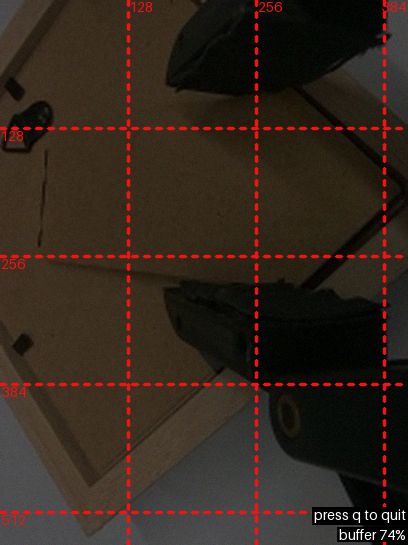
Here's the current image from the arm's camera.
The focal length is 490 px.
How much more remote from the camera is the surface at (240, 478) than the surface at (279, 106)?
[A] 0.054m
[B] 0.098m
A
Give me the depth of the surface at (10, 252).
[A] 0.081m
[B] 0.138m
B
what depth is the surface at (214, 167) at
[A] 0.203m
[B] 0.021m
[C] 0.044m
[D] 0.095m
D
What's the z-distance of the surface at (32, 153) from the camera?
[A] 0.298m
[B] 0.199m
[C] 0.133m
C
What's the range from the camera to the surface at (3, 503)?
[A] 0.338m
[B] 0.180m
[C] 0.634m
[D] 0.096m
B
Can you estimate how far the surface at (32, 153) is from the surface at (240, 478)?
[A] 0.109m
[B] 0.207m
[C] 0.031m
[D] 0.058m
A
